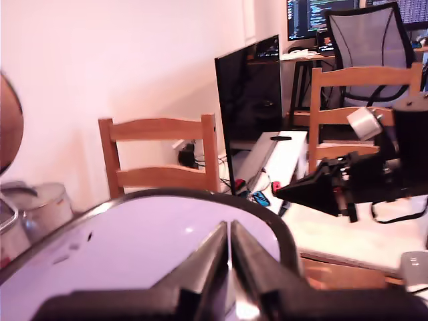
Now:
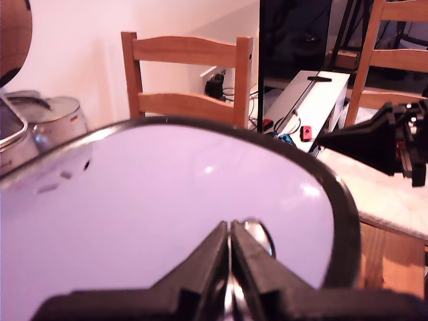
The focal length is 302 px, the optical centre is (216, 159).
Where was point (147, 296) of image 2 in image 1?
on the gripper
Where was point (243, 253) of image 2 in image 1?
on the gripper
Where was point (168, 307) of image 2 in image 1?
on the gripper
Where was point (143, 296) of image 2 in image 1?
on the gripper
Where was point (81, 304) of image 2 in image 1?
on the gripper
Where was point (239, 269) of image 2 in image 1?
on the gripper
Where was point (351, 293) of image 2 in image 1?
on the gripper
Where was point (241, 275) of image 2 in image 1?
on the gripper
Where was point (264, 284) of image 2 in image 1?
on the gripper
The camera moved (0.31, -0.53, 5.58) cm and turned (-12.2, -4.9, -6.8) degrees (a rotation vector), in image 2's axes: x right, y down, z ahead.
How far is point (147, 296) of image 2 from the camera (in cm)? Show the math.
In image 1: it moves with the camera, so can't triangulate
Depth ≈ 5.6 cm
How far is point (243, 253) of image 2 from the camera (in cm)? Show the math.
In image 1: it moves with the camera, so can't triangulate
Depth ≈ 9.8 cm
